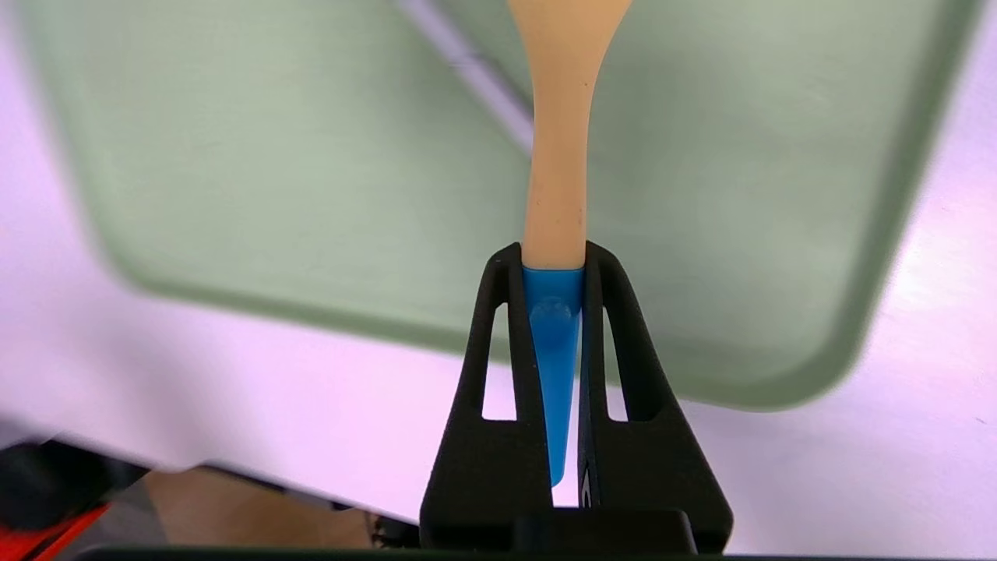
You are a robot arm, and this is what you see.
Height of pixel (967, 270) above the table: 0.00m
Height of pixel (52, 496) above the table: 0.02m
